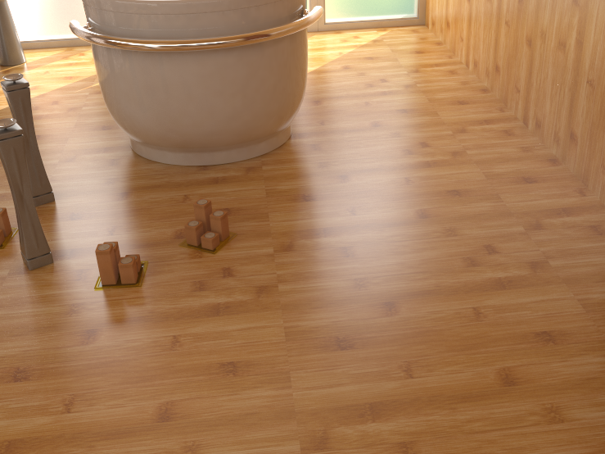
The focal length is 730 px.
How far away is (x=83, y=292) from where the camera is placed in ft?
7.13

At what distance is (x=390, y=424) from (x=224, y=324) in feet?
1.86

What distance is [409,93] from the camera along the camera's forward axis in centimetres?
357

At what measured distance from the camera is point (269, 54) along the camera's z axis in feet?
8.66

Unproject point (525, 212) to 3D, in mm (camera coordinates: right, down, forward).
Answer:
(770, -50, 2499)

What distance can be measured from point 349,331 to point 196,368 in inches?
16.5

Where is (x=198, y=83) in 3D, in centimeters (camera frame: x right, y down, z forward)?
(-37, -51, 259)

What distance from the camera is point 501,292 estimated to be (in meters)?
2.10

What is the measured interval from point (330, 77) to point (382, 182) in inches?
49.3

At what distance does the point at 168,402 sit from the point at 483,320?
2.85 ft

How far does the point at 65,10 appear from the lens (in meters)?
4.42

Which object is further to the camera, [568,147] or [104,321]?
[568,147]

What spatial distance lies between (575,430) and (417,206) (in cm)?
108

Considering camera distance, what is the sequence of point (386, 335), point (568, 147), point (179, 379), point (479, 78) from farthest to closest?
point (479, 78)
point (568, 147)
point (386, 335)
point (179, 379)

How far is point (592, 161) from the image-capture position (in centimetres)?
259

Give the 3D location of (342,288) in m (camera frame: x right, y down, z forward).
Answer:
(0.12, 0.18, 2.15)

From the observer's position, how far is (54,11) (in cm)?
442

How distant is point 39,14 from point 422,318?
346cm

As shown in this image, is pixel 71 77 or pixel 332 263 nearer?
pixel 332 263

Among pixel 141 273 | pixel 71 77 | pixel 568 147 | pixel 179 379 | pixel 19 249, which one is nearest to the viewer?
pixel 179 379

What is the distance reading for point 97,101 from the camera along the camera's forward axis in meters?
3.62

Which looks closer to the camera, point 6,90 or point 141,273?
point 141,273

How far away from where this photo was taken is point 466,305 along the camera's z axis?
2.06m
